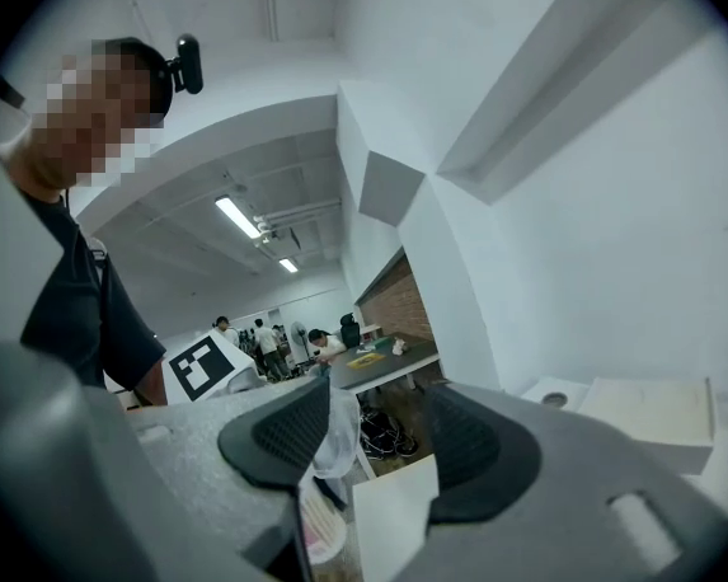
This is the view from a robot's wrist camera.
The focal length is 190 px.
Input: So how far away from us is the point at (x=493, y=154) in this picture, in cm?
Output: 43.6 centimetres
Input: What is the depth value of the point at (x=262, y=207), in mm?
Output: 2950 millimetres
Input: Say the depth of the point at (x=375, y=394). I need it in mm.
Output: 2506 millimetres
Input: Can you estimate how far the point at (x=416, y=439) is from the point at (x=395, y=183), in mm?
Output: 1886 millimetres
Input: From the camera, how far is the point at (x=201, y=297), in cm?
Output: 455.4 centimetres
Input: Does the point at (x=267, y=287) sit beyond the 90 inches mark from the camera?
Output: Yes
